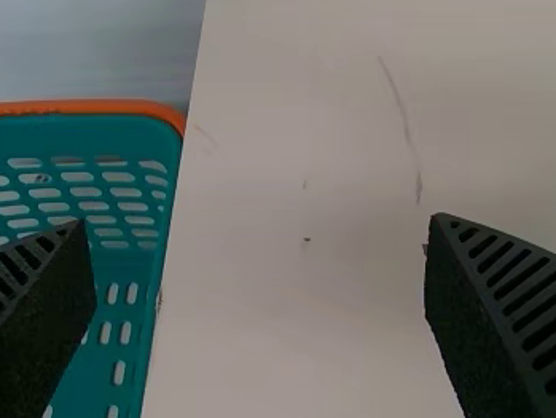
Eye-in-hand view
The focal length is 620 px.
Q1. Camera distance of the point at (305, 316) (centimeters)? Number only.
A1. 28.7

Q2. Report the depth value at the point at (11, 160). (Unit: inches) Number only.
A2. 18.8

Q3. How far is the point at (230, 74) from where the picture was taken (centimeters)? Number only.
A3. 36.5

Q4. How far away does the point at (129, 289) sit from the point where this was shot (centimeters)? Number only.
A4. 55.4

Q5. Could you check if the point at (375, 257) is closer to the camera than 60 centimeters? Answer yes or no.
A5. Yes

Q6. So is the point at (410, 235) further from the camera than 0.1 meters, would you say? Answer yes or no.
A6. Yes

